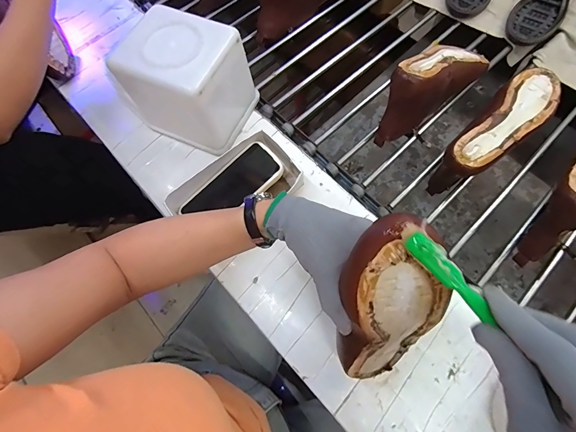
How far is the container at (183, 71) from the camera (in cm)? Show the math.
Edges: (114, 47), (256, 104)
True size ≈ 23.8 cm
Apparent size = √((256 - 114)² + (104 - 47)²) = 153 px
Focal length ≈ 340 px
Depth = focal length × true size / apparent size = 340 × 23.8 / 153 = 52.9 cm
